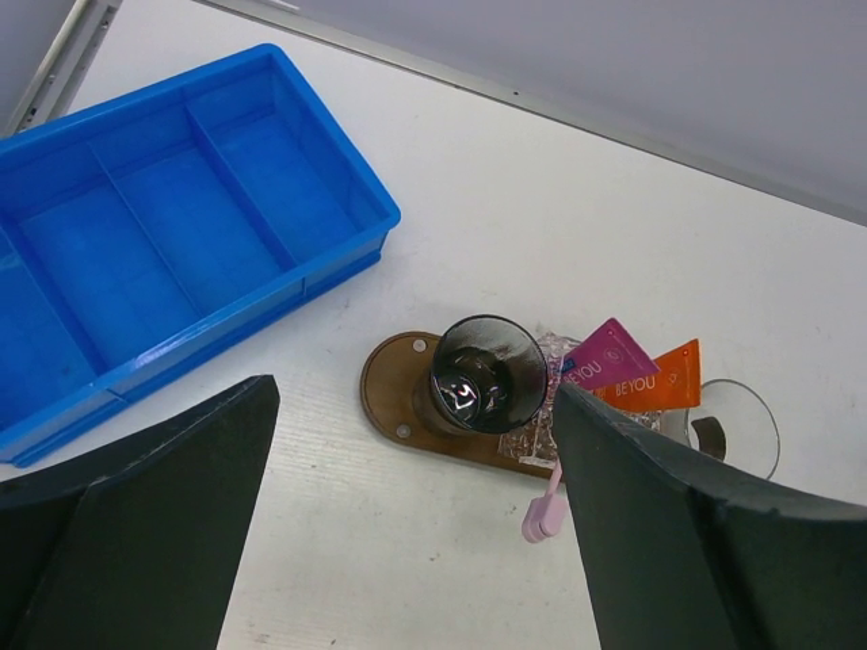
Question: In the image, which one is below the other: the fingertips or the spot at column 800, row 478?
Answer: the spot at column 800, row 478

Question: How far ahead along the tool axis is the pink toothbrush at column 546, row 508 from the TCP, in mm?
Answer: around 42 millimeters

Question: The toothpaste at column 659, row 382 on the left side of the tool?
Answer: no

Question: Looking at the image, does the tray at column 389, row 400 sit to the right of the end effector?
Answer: no

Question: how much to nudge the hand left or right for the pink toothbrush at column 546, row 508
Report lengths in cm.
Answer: right: 7.6 centimeters

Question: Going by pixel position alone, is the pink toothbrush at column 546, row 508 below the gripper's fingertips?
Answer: yes

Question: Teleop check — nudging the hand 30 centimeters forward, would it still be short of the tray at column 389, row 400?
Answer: no

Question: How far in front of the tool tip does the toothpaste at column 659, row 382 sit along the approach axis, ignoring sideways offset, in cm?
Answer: around 13.1 centimeters

